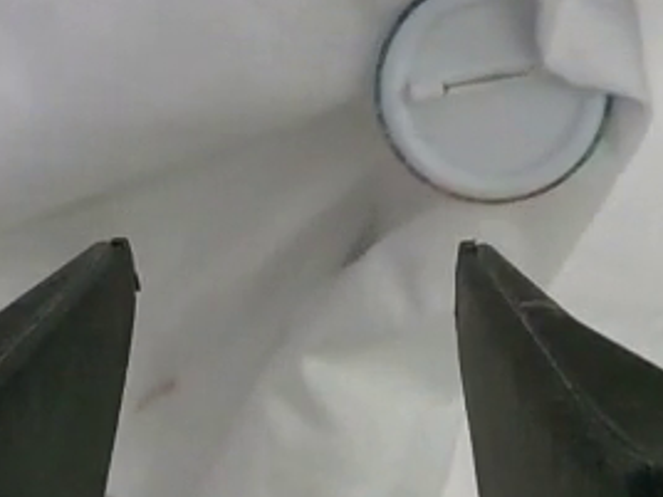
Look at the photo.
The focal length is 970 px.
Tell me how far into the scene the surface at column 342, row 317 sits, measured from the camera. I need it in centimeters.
21.2 cm

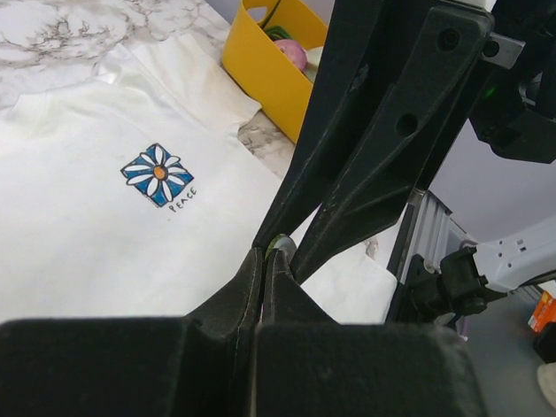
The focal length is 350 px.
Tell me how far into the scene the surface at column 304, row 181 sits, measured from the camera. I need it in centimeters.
15.0 cm

